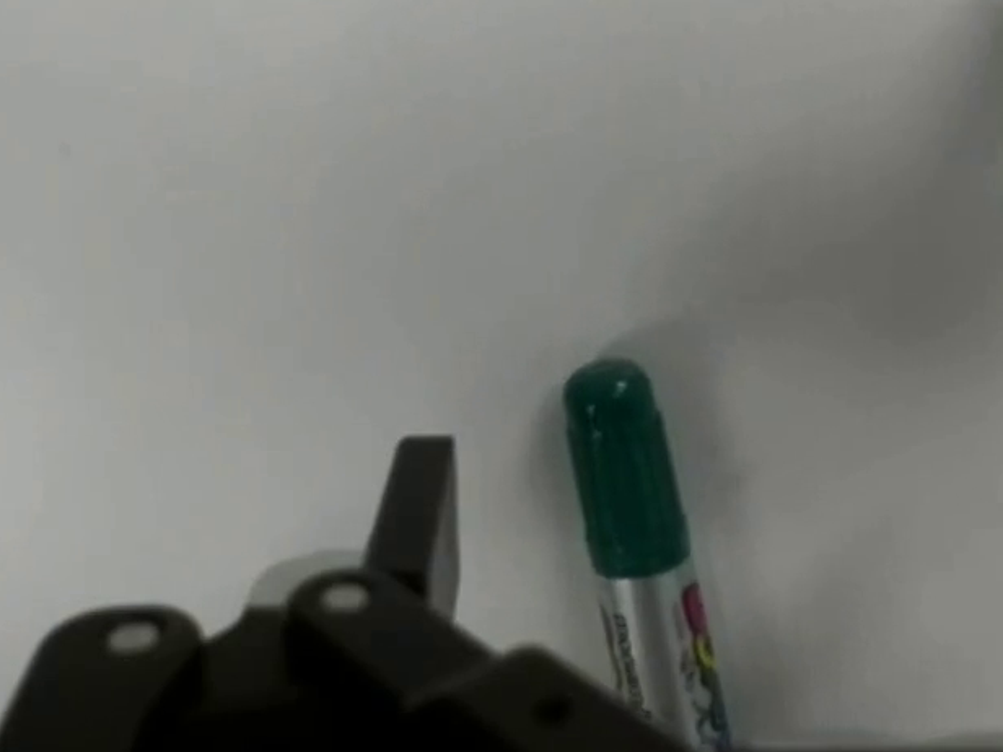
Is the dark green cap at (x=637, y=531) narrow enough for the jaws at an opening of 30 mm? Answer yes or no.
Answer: Yes
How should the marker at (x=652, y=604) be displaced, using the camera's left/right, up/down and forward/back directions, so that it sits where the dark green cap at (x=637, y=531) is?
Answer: 3 mm to the left / 13 mm up / 3 mm back
